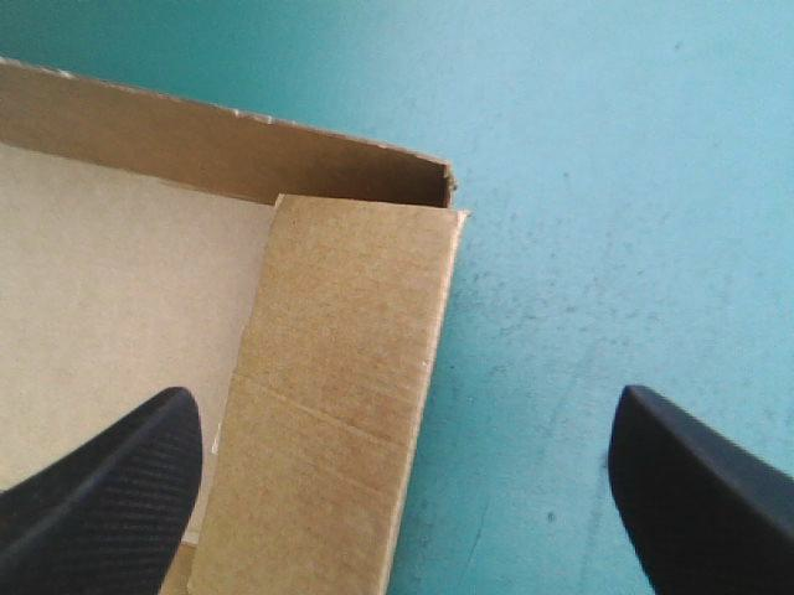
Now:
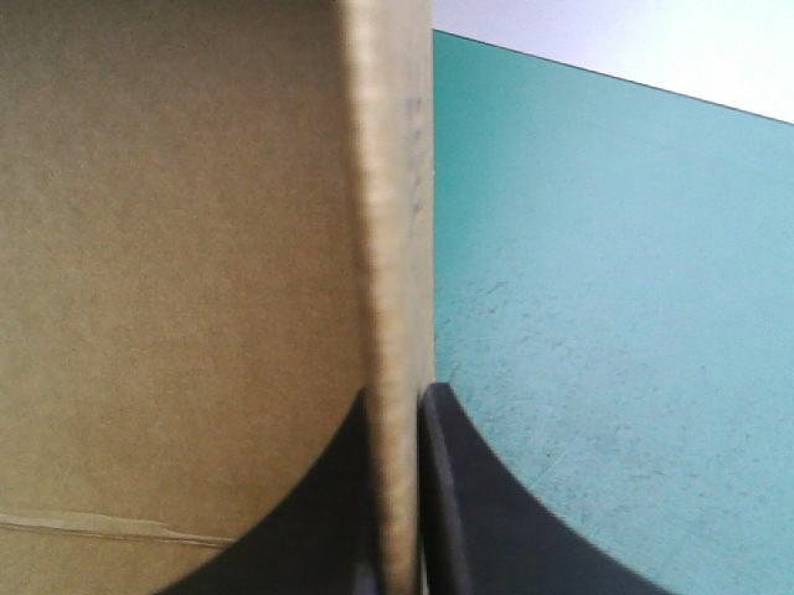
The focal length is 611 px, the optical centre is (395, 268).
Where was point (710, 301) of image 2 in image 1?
[562, 84]
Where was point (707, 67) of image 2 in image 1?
out of view
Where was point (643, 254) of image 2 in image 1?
[472, 40]
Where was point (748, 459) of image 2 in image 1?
[629, 273]
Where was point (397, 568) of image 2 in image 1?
moved
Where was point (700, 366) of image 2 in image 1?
[560, 173]
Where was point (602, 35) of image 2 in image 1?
out of view
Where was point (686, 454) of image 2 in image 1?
[557, 286]
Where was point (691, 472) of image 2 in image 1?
[565, 307]
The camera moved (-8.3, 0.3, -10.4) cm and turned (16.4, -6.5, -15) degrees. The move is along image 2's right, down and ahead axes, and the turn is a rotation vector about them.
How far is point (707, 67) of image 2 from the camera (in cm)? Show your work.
Match in image 1: out of view, so can't triangulate
Depth: about 52.3 cm
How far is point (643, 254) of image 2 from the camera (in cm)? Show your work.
Match in image 1: (472, 40)
Lens distortion: small
Corrected for the turn = (472, 40) rotated by (-16.4, 6.5, 15) degrees = (570, 255)
Shift in x = 570 - 643 = -73 px
Pixels from centre = 570 - 395 = 175 px
Depth = (focal length * move right - pixels from centre * move ahead) / shift = (611 * (-8.3) - 175 * (-10.4)) / (-73) = (-5071.3 - (-1820)) / (-73) = -3251.3 / (-73) = 44.5 cm
